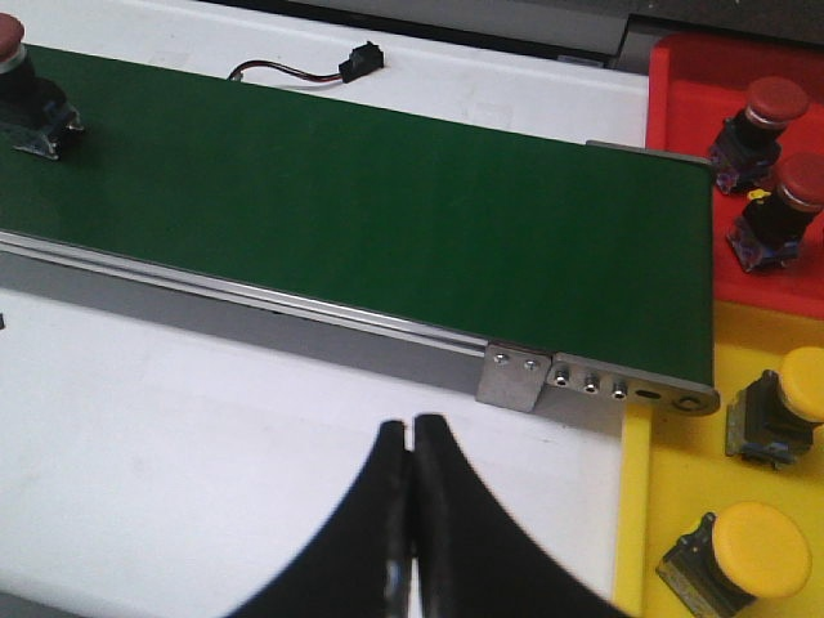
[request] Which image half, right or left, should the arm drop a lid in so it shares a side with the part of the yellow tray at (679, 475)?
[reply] right
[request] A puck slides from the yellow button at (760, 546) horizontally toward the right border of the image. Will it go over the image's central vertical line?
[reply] no
